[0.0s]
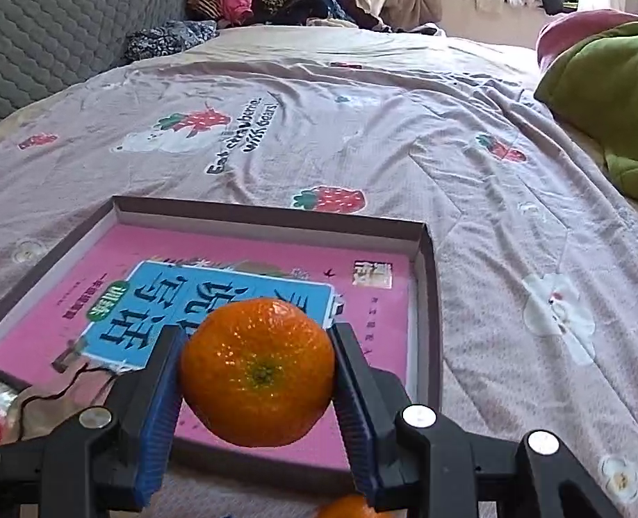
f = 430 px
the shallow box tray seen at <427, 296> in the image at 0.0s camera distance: 0.30 meters
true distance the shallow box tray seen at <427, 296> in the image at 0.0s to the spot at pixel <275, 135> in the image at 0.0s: 0.35 meters
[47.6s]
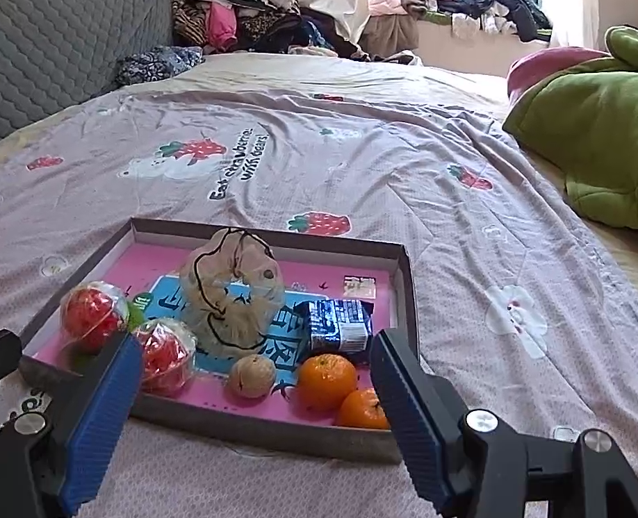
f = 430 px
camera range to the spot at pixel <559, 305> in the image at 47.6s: 0.39 meters
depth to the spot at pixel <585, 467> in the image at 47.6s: 0.07 meters
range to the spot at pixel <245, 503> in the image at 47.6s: 0.22 meters
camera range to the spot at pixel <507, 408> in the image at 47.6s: 0.29 meters
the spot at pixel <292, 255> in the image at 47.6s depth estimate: 0.44 meters
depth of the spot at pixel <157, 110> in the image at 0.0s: 0.65 meters
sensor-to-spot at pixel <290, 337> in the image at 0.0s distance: 0.10 meters
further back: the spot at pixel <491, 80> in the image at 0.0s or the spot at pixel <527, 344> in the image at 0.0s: the spot at pixel <491, 80> in the image at 0.0s
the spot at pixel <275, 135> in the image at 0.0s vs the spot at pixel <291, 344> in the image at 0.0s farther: the spot at pixel <275, 135> in the image at 0.0s
